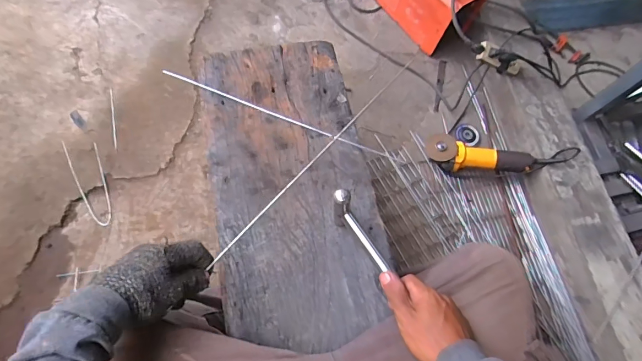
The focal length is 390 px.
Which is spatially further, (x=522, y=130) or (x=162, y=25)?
(x=162, y=25)

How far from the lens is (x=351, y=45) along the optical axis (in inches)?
48.27

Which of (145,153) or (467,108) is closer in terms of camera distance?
(145,153)

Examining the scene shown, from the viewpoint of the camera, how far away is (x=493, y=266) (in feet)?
1.74

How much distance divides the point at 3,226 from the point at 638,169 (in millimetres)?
1761

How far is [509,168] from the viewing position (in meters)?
1.02

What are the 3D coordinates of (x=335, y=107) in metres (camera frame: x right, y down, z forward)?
(0.024, -0.127, 0.668)

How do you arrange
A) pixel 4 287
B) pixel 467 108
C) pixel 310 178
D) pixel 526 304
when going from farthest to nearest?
1. pixel 467 108
2. pixel 4 287
3. pixel 310 178
4. pixel 526 304

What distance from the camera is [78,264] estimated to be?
928mm

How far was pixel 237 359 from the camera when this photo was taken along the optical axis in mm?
444

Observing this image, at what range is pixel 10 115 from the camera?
1.07 m

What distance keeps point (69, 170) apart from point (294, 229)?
76.3 cm

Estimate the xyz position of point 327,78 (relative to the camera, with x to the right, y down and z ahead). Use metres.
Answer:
(0.012, -0.182, 0.689)

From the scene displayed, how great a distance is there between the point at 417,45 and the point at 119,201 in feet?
3.24

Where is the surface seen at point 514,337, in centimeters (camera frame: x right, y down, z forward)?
(23.8, 19.3, 47.7)

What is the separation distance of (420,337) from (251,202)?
0.30 metres

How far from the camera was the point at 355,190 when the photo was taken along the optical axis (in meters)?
0.61

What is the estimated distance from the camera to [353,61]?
120.7 cm

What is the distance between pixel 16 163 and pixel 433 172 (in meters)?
1.12

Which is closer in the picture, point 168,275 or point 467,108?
point 168,275

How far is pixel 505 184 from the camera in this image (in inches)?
42.91

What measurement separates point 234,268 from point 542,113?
3.091ft

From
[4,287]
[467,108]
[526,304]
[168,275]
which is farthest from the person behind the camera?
[467,108]
